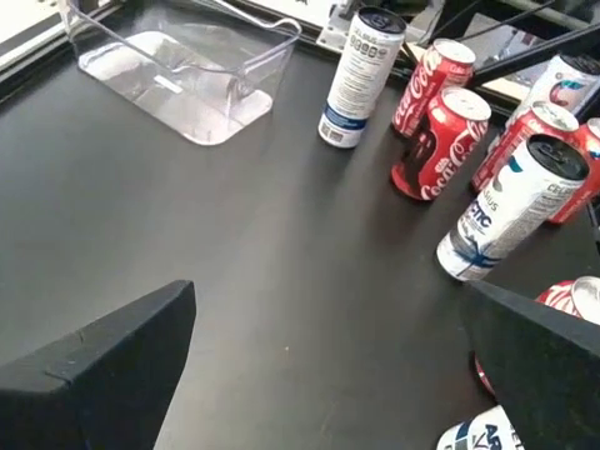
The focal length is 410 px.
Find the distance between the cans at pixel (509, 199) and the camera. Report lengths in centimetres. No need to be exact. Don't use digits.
Thirty-five centimetres
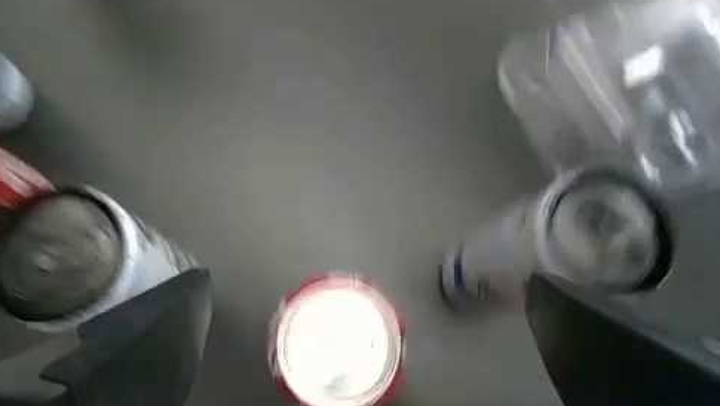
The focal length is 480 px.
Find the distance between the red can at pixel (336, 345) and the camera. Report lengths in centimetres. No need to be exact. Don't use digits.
Twenty-two centimetres
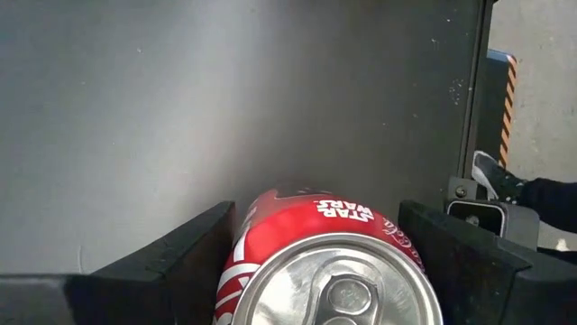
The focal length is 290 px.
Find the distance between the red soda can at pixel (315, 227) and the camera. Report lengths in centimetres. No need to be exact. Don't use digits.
Seven centimetres
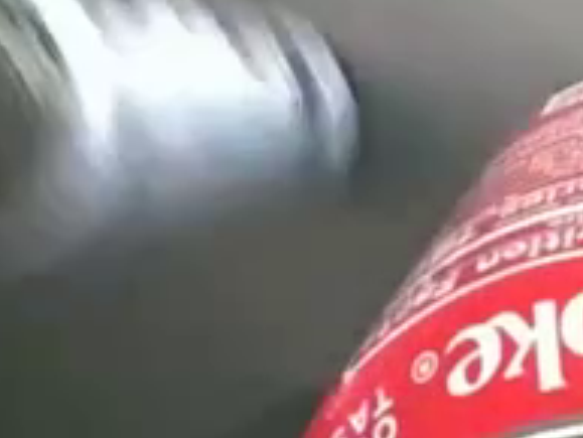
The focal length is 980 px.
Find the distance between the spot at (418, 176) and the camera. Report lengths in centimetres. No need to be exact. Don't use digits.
Thirty-three centimetres
